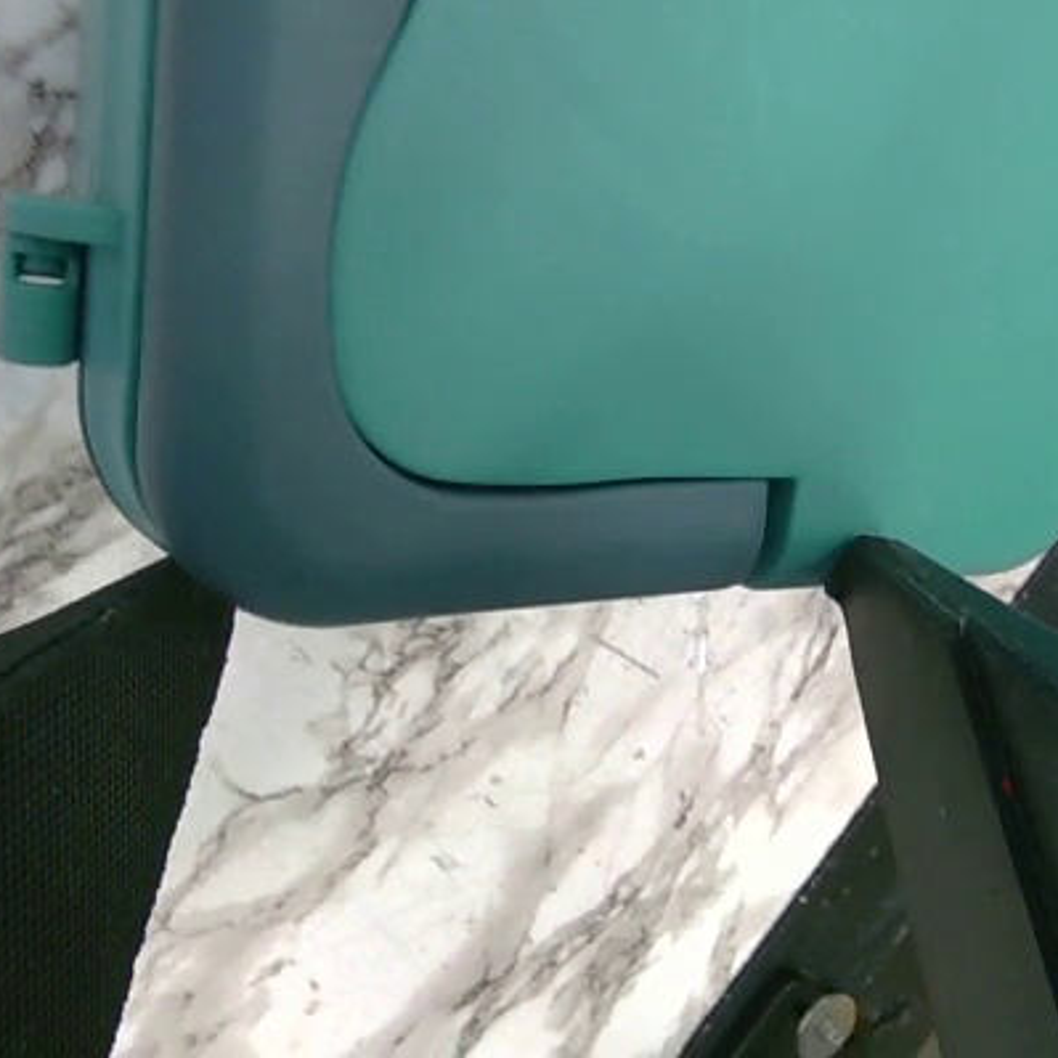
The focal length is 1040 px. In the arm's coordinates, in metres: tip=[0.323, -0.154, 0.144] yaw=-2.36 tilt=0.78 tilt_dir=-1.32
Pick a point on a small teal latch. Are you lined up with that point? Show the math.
Small teal latch: at (51, 234)
Spot straight below the gripper: (537, 564)
Gap right in the picture ≈ -0.057 m
Gap up in the picture ≈ 0.047 m
Picture right, in the arm's axes = (cos(yaw), sin(yaw)) = (cos(-2.36), sin(-2.36)) = (-0.710, -0.704)
Picture up, in the arm's axes = (-sin(yaw), cos(yaw)) = (0.704, -0.710)
Move = gap right × picture right + gap up × picture up = -0.057 × (-0.710, -0.704) + 0.047 × (0.704, -0.710) = (0.074, 0.007) m
Goal = tip + move = (0.323, -0.154) + (0.074, 0.007) = (0.397, -0.147) m
Distance to move = √(0.074² + 0.007²) = 0.074 m
Lined up (within 0.02 m)? 0.074 ≥ 0.02, so no
